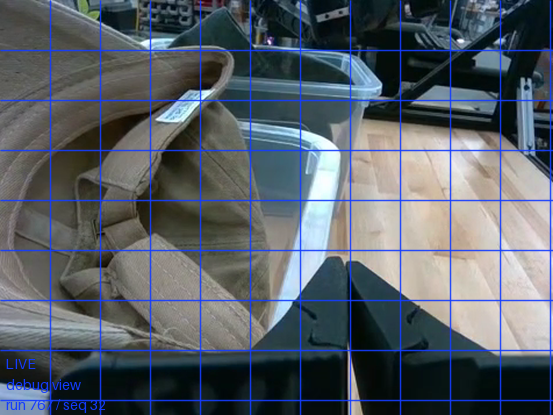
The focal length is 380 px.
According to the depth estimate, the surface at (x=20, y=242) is 7.2 inches from the camera.
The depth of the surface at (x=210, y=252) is 8.6 inches.
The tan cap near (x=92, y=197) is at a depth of 8.0 inches.
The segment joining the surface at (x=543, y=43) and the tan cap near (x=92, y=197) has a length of 31.8 inches.
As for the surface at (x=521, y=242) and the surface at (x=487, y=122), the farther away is the surface at (x=487, y=122).
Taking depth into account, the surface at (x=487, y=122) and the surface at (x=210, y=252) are 27.3 inches apart.
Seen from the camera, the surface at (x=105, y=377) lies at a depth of 1.4 inches.
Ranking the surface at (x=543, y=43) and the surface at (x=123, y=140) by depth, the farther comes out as the surface at (x=543, y=43).
